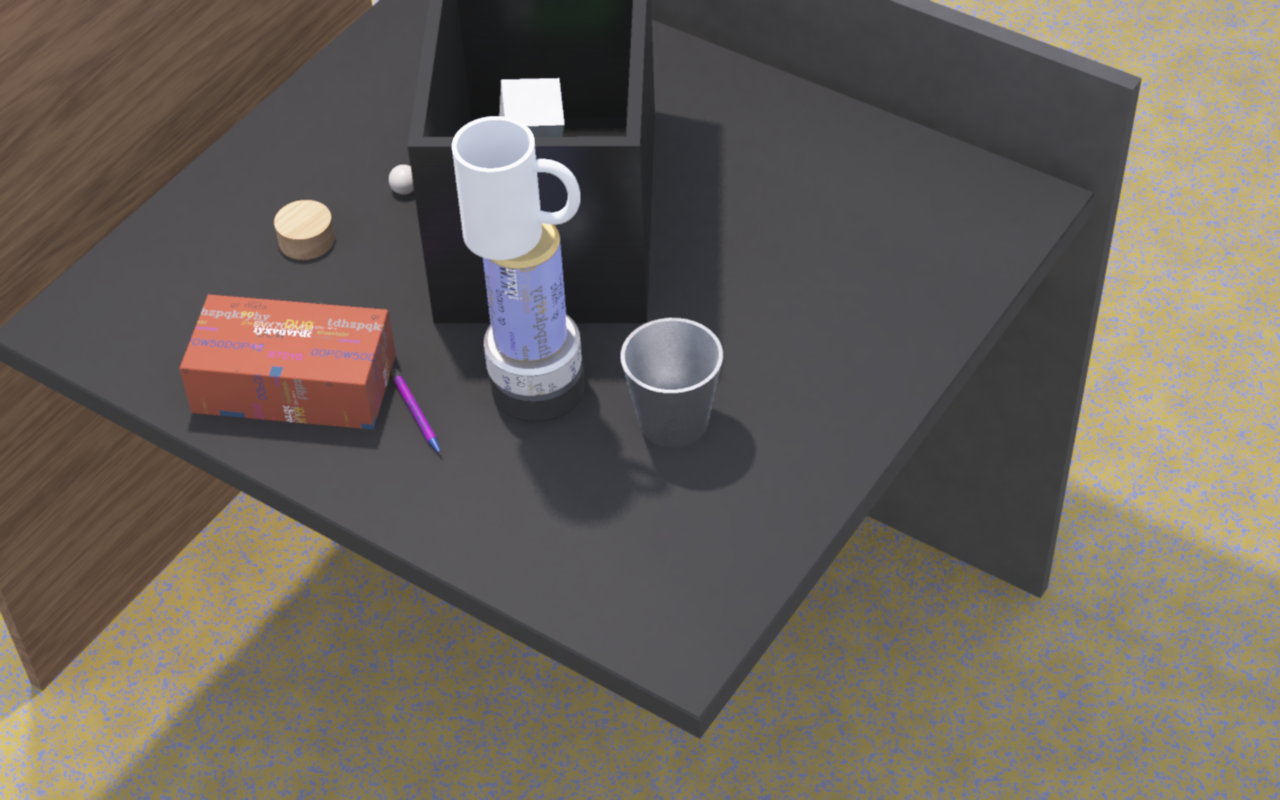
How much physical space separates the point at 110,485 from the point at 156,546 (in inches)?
6.24

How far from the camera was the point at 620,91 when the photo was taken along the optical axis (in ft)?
7.15

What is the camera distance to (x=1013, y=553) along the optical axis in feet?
8.55

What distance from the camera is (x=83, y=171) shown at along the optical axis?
2.27m

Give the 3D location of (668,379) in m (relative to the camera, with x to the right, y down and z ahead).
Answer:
(0.026, -0.018, 1.935)

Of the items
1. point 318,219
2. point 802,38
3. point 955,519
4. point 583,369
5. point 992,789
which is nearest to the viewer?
point 583,369

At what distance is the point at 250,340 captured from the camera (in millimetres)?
1930

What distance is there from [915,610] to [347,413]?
3.131ft

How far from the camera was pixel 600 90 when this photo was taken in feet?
7.14

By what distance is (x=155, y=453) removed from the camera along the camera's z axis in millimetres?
2588

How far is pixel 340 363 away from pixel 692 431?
1.038ft

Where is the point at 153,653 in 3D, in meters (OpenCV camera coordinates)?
(-0.590, 0.307, 2.620)

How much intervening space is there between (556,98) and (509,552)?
450 mm

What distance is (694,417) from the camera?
73.99 inches

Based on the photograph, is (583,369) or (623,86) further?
(623,86)

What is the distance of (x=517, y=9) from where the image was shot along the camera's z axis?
210.4cm

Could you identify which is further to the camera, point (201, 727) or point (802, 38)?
point (201, 727)
